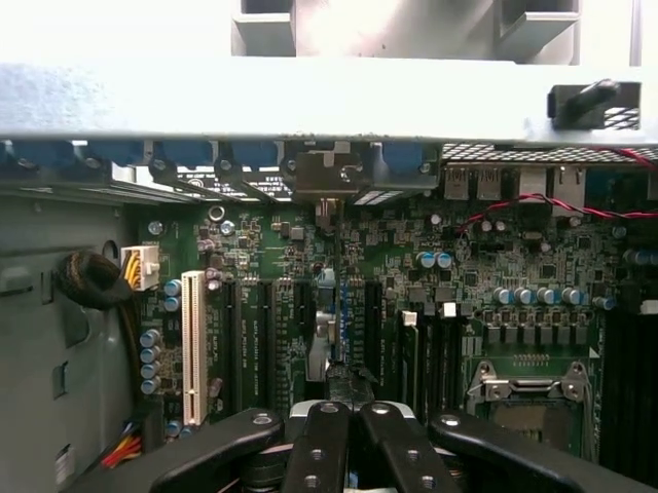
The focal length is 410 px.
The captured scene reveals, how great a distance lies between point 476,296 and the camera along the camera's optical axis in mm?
237

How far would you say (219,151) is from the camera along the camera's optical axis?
4.74 inches

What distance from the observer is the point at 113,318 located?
0.728 feet

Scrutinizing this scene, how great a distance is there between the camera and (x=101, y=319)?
203 millimetres

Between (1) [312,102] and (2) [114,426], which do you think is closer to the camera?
(1) [312,102]

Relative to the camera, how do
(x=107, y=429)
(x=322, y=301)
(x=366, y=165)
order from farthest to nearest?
(x=107, y=429) > (x=322, y=301) > (x=366, y=165)

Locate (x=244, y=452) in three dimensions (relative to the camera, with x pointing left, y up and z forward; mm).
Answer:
(19, -45, 90)

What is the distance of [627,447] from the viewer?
242mm

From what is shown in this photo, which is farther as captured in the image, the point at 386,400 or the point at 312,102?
the point at 386,400

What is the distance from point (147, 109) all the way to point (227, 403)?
198 millimetres

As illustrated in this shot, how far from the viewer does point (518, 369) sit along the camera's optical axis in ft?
0.785

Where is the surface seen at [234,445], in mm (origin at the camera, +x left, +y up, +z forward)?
(21, -43, 89)

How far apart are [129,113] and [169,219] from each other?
6.29 inches

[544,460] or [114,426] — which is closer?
[544,460]

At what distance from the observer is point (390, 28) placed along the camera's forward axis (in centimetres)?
24.4

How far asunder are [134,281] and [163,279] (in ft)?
0.092

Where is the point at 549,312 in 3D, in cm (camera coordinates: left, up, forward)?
(-13.1, -3.6, 23.8)

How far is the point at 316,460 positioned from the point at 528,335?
0.194 metres

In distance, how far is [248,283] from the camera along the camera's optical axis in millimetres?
236

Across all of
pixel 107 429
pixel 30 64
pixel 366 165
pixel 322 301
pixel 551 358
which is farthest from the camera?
pixel 551 358

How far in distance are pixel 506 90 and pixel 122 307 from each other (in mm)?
216

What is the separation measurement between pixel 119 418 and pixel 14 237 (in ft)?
0.412

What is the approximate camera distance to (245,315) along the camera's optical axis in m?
0.237
